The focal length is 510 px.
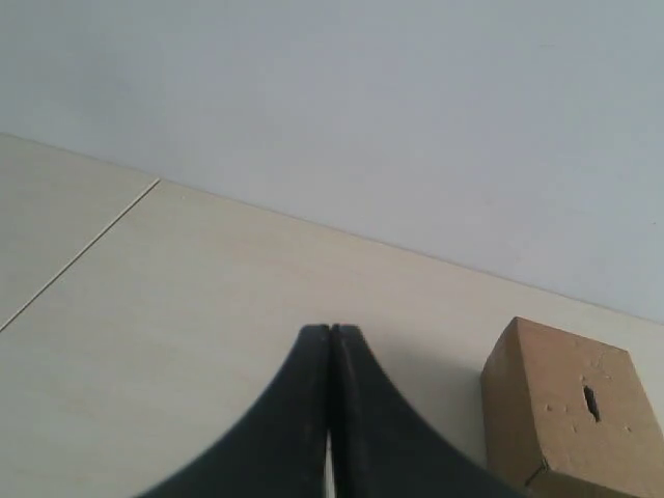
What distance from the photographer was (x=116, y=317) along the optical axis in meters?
0.600

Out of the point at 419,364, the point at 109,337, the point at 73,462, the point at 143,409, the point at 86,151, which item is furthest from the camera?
the point at 86,151

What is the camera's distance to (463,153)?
0.747 m

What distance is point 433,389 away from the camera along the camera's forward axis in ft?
2.014

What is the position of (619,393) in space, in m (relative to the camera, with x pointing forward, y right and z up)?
(0.523, 0.294, -0.170)

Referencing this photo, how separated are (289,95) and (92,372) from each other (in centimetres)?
44.3

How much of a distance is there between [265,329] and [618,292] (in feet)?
1.893

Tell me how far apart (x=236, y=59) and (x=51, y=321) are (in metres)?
0.415

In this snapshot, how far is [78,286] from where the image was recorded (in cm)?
62.7

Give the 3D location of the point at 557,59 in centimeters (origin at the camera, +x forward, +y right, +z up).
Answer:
(65.4, 28.8, 21.1)

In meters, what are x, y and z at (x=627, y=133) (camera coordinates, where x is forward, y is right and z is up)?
(0.693, 0.399, 0.124)

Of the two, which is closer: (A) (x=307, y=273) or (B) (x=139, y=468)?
(B) (x=139, y=468)

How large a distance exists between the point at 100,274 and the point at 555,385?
544 millimetres

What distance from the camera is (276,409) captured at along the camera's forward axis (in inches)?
3.13

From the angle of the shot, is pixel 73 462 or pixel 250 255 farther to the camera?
pixel 250 255

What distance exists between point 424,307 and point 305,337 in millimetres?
656

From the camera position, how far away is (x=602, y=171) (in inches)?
28.65

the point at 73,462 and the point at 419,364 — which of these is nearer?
the point at 73,462

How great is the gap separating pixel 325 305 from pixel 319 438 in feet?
2.061

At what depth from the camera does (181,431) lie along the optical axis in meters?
0.500

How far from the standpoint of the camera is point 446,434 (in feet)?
1.855

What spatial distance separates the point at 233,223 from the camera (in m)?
0.810

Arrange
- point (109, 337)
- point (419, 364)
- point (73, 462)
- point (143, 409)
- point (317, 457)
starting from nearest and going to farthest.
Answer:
point (317, 457) → point (73, 462) → point (143, 409) → point (109, 337) → point (419, 364)
